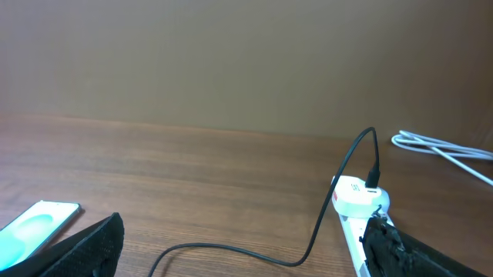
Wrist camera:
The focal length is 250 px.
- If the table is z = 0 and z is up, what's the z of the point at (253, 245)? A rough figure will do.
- 0 mm
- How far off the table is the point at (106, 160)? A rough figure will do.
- 0 mm
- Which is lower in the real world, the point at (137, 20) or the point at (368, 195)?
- The point at (368, 195)
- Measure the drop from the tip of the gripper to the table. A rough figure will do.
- 189 mm
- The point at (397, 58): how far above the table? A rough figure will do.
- 203 mm
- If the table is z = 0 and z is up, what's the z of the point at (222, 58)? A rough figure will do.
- 179 mm
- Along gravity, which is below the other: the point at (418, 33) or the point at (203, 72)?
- The point at (203, 72)
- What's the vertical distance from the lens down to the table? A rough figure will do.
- 261 mm
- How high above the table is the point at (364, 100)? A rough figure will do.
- 103 mm
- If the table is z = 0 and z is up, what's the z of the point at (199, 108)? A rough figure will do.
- 53 mm
